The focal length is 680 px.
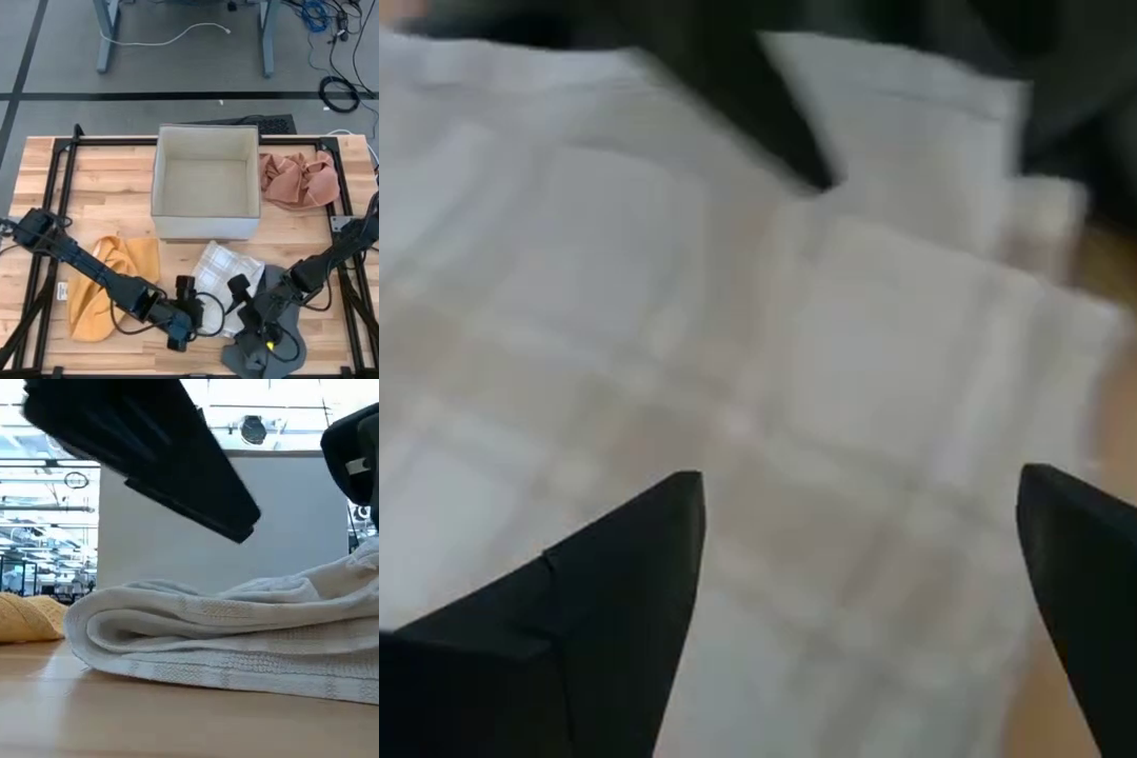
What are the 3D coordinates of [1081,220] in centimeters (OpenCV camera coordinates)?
(9.7, -4.8, 19.9)

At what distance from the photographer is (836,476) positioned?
0.18 metres

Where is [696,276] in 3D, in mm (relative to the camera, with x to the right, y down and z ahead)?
(-18, -31, 208)

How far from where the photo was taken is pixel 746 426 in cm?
18.8

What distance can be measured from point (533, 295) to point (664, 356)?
5.2cm

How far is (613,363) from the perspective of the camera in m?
0.20

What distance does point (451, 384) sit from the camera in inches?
8.49

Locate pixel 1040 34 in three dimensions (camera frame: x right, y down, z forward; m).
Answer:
(0.063, -0.077, 0.148)

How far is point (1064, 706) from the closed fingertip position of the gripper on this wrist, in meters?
0.09

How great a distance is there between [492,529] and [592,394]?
0.151ft

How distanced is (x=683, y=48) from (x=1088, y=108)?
0.13m

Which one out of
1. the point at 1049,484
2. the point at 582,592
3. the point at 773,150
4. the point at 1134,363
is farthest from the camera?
the point at 1134,363

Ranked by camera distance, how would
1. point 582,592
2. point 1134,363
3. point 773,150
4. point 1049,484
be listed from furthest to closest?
point 1134,363, point 773,150, point 1049,484, point 582,592

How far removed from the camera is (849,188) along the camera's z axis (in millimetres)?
200

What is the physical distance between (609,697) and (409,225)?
0.723 feet

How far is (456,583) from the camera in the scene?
0.619ft

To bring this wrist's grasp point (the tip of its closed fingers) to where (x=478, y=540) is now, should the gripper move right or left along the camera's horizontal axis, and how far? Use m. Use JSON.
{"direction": "left", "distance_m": 0.094}

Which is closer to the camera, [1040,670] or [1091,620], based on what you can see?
[1091,620]

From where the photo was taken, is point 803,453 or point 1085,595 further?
point 803,453

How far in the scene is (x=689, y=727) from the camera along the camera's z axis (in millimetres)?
160

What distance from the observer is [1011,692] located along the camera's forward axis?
6.00 inches

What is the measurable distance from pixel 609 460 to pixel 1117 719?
145 millimetres

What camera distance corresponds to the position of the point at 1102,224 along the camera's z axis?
0.20 meters

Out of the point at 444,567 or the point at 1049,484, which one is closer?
the point at 1049,484

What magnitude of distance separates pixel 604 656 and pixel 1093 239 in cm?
18.5

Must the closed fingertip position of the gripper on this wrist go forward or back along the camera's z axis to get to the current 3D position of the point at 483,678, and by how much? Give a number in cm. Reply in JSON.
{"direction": "back", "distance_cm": 6.2}

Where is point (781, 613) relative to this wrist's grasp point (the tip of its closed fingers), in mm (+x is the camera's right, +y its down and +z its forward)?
(-11, 38, 58)
